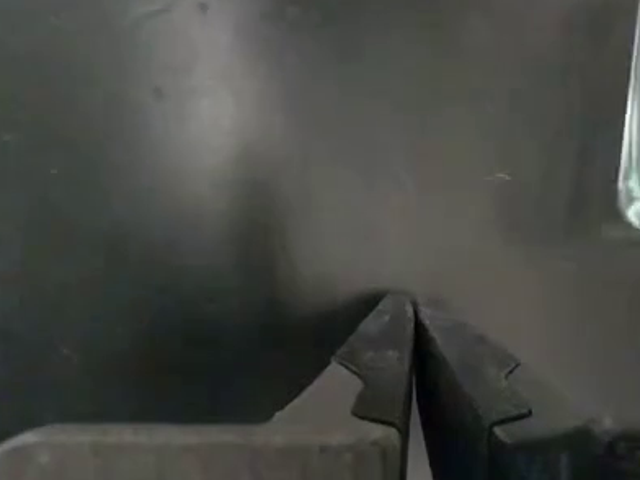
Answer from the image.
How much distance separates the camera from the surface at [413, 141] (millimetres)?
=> 112
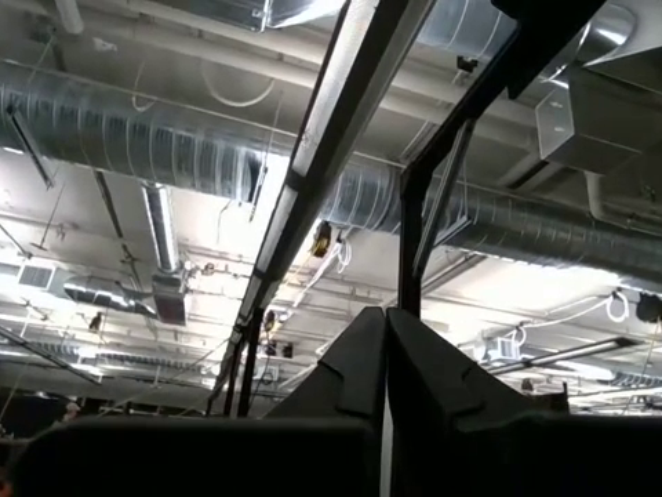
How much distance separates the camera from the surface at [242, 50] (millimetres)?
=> 2340
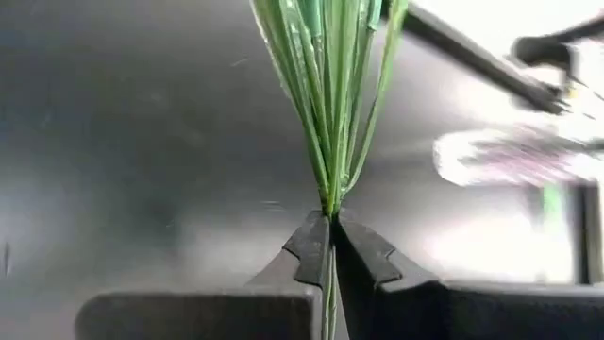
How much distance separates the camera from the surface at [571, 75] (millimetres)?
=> 466
